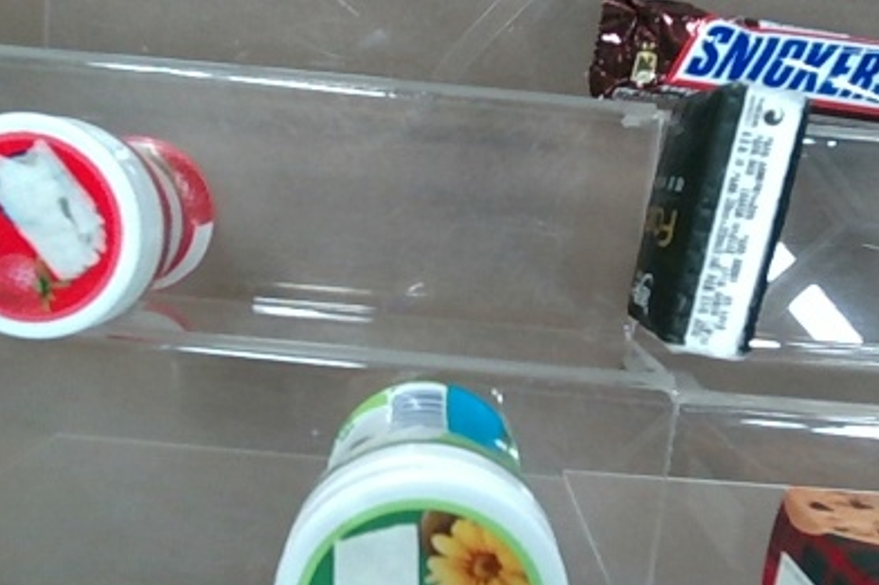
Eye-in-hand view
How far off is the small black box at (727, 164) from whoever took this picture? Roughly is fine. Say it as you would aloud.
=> Twenty-three centimetres.
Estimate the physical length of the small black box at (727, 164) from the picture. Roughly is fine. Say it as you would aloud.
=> Seven centimetres.
